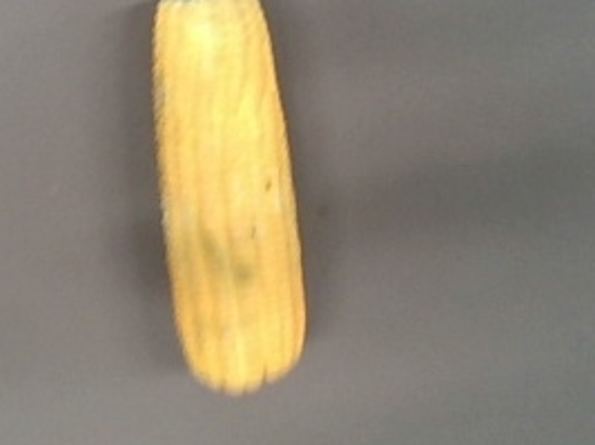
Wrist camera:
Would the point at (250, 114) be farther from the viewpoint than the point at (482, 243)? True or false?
False.
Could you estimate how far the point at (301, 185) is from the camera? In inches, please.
14.2
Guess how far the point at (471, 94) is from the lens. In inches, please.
14.2
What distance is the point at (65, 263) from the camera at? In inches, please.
13.9
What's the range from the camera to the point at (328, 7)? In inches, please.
13.2
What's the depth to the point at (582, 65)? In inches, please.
14.3
